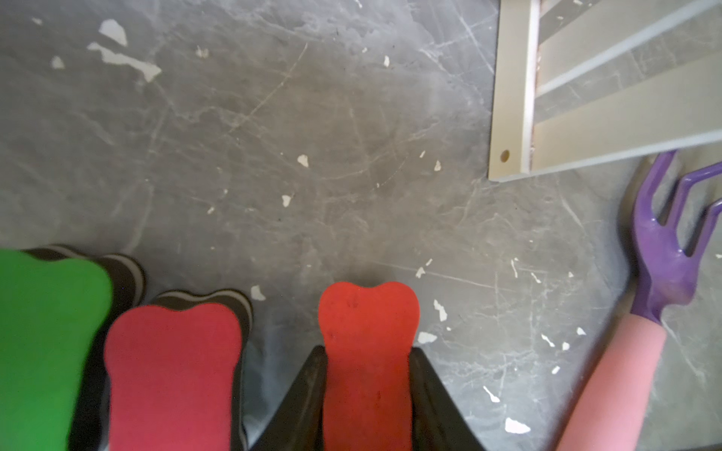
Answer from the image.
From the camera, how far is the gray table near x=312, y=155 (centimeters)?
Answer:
That's 11.2 centimeters.
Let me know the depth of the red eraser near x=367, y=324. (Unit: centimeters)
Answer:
That's 9.2 centimeters.
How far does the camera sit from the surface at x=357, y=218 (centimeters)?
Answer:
It's 11.6 centimeters away.
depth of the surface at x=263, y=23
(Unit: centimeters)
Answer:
Looks like 10.9 centimeters.
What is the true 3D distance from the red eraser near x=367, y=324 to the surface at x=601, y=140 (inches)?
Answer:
Somewhere around 4.0 inches.
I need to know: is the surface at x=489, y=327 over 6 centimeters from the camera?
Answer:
Yes.
